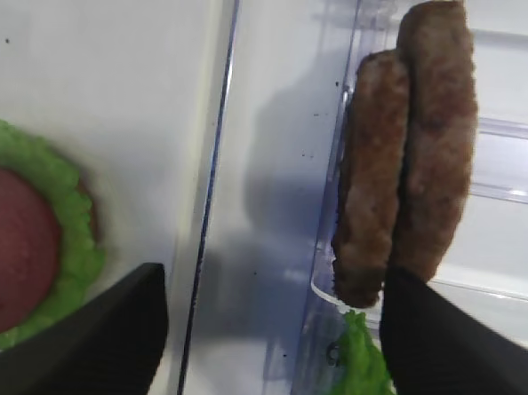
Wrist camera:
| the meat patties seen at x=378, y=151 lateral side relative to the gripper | right |
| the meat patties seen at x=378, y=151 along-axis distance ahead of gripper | 0.6 cm |
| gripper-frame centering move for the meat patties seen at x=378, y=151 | right: 2.6 cm, then up: 3.8 cm |
